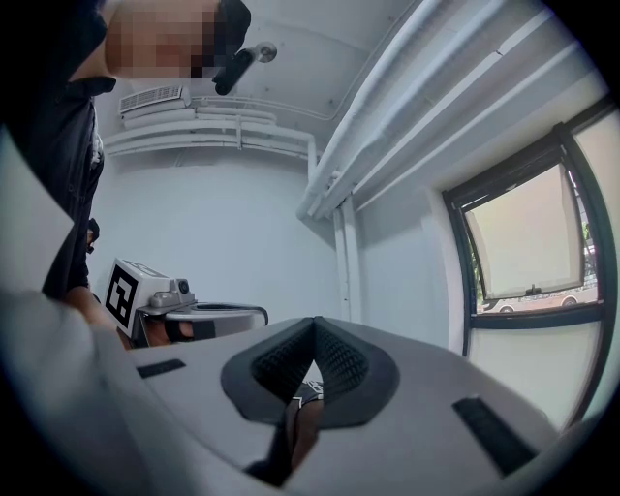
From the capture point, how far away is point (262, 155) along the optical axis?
173.3cm

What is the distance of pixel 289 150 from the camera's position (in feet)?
5.006

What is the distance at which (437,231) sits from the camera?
0.696 meters

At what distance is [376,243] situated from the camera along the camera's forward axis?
122.1 centimetres

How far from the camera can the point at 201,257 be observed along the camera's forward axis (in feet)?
3.997

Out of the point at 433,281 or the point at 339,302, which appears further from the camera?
the point at 339,302

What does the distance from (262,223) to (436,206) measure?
152.6cm

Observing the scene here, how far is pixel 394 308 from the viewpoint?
988 millimetres

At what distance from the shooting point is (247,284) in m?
1.314

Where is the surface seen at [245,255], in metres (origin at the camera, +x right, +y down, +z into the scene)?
(-0.662, 0.083, 1.374)

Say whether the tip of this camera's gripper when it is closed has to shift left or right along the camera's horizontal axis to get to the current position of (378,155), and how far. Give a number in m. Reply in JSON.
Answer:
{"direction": "right", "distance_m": 0.406}

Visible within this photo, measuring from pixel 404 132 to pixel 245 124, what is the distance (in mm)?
1438

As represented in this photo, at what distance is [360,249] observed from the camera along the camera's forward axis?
142.9 centimetres

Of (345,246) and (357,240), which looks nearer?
(345,246)

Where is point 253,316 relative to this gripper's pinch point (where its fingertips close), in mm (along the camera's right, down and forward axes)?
(-53, 17, 29)

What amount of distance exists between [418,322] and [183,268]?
197.5 centimetres

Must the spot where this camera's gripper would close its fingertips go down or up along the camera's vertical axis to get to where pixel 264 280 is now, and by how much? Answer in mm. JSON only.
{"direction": "down", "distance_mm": 276}

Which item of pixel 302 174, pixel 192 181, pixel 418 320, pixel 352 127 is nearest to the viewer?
pixel 352 127

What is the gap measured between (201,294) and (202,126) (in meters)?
1.679

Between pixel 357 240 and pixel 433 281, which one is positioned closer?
pixel 433 281

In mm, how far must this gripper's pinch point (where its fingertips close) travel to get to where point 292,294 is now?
1409

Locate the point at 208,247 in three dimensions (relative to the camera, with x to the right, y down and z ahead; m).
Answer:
(-1.016, 0.006, 1.264)

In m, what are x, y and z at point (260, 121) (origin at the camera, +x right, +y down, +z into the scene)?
(-0.557, -1.327, 1.229)

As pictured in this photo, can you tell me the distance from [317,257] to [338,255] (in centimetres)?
32.3

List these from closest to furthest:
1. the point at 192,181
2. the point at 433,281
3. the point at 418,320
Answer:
1. the point at 433,281
2. the point at 418,320
3. the point at 192,181

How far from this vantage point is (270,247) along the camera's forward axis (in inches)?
58.37

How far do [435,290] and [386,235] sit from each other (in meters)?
0.560
